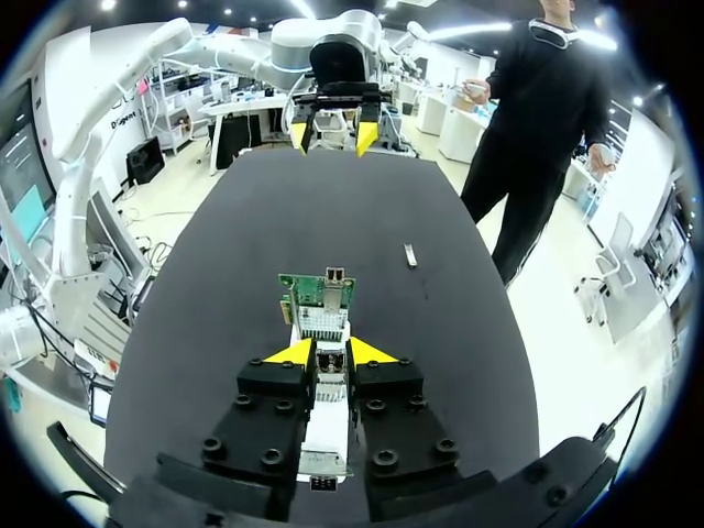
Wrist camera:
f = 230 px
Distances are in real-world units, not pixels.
(1) How far off is point (x=388, y=233) from point (x=362, y=230)?
Solution: Approx. 5.2 centimeters.
(2) Less than 40 centimeters from the camera: is that where point (x=464, y=413) is?
Solution: Yes.
(3) Which is closer to where the photo was taken from, point (x=512, y=274) or point (x=362, y=230)?
Solution: Point (x=362, y=230).
(4) how far point (x=464, y=413) from point (x=206, y=387)
Solution: Approx. 34.7 centimeters.
(5) Please tell me the depth of point (x=358, y=373) as seen from the camera.
Solution: Approx. 8.0 centimeters.
(6) how far away is point (x=388, y=233) from the camera in this shot
Solution: Approx. 45.0 centimeters.
(7) does point (x=372, y=418) sit further than 15 centimeters away from the lens
Solution: No.
